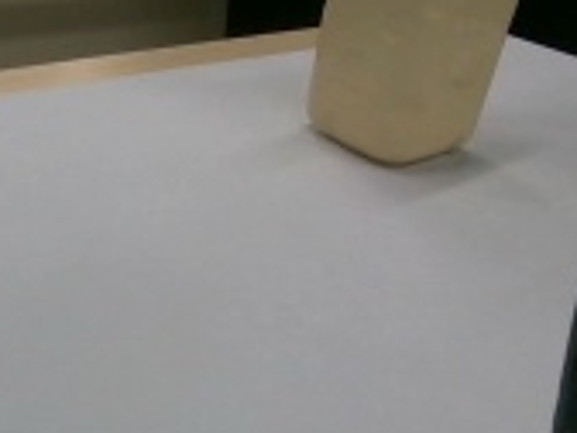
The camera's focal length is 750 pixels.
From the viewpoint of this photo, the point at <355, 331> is 30.3 cm away.
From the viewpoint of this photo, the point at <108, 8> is 172.6 cm away.
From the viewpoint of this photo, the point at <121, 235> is 33.4 cm away.
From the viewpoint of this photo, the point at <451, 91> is 43.1 cm away.
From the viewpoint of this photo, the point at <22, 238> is 31.6 cm away.
